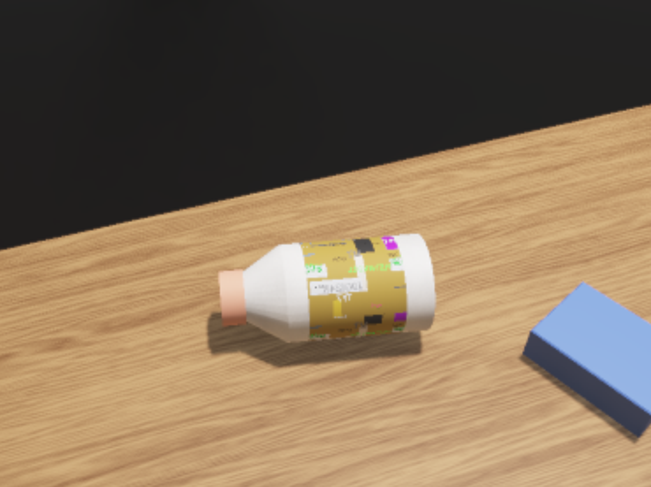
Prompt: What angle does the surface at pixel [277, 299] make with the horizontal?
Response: 55 degrees

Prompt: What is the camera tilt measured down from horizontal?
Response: 46 degrees

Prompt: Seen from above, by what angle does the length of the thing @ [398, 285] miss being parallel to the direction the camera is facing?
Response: 79 degrees

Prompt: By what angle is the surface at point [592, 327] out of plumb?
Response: 90 degrees

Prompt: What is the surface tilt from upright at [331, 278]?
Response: 62 degrees

